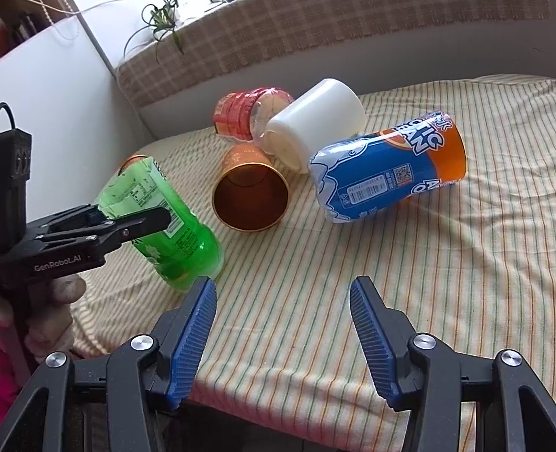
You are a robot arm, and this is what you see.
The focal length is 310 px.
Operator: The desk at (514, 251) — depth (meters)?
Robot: roughly 0.173 meters
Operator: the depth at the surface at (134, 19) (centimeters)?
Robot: roughly 64.6 centimeters
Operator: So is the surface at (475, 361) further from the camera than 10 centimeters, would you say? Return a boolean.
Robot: false
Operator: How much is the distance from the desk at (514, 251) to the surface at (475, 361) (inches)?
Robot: roughly 6.1 inches
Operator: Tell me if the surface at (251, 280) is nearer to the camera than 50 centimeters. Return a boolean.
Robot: true
